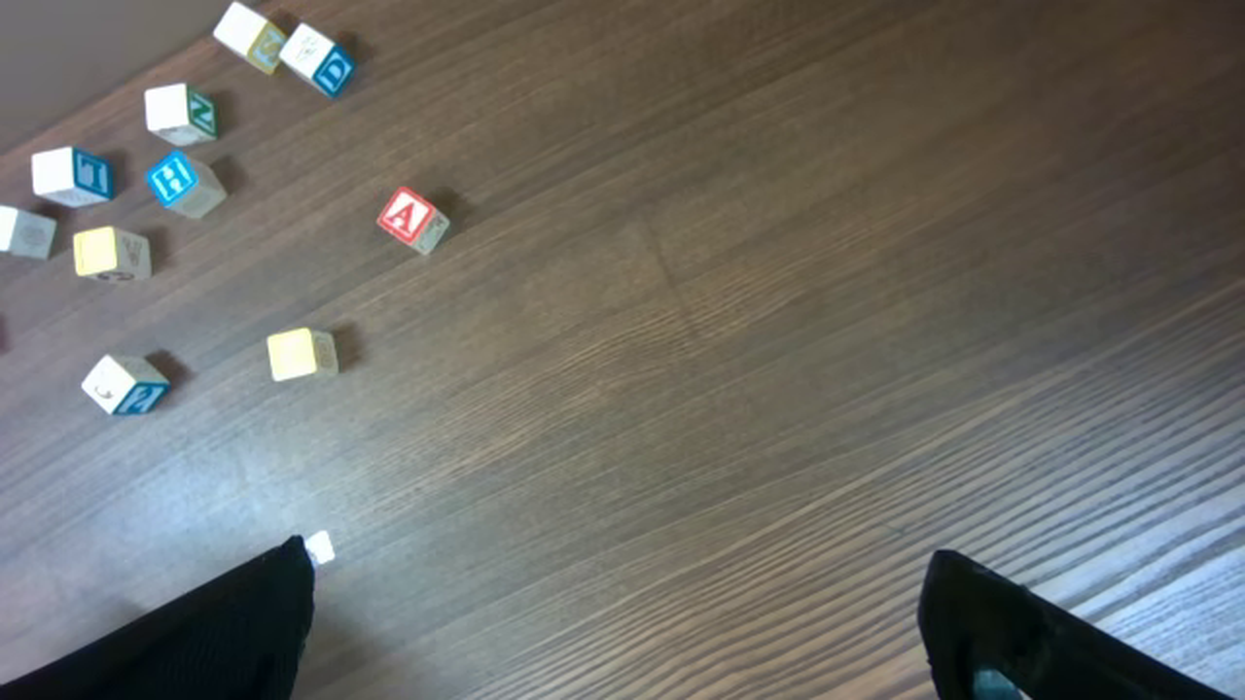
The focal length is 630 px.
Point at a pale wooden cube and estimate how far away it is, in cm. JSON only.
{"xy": [109, 249], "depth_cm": 43.0}
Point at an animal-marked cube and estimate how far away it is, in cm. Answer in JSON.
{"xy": [314, 57], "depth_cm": 43.3}
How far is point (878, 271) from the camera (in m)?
0.416
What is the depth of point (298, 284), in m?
0.449
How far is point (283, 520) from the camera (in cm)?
43.1
